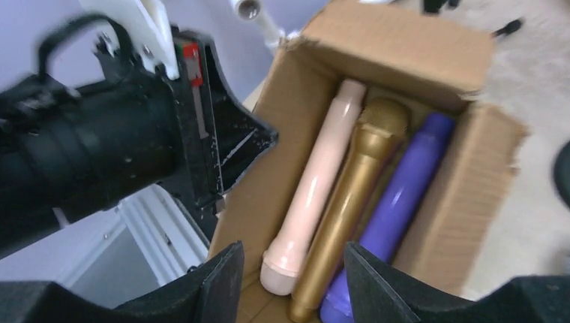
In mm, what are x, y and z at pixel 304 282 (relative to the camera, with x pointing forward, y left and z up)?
(317, -20, -119)

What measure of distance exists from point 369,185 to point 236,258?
21.3 cm

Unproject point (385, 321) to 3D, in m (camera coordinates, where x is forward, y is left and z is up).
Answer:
(0.077, -0.024, -0.039)

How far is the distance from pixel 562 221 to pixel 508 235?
53mm

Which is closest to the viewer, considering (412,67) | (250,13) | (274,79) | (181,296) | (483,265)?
(181,296)

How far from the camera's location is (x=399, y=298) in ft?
0.24

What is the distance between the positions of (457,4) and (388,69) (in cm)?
14.2

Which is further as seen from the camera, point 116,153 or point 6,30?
point 6,30

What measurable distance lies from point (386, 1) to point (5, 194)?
51.1cm

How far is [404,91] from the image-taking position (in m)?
0.27

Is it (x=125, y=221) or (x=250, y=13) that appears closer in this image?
(x=250, y=13)

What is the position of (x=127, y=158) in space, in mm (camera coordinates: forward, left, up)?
(157, 74, 2)

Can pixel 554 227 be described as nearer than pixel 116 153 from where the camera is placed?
No

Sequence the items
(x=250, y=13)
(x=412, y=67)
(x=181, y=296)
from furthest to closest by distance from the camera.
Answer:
(x=250, y=13), (x=412, y=67), (x=181, y=296)

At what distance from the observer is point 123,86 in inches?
6.57

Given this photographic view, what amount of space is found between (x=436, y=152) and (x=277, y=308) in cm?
22.0

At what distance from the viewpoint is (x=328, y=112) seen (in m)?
0.33

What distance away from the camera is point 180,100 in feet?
0.51

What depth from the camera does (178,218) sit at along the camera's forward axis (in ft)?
1.70

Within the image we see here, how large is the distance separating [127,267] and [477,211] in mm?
508

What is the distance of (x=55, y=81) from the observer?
0.516 ft

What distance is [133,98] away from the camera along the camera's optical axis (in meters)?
0.16

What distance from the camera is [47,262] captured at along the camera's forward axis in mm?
541
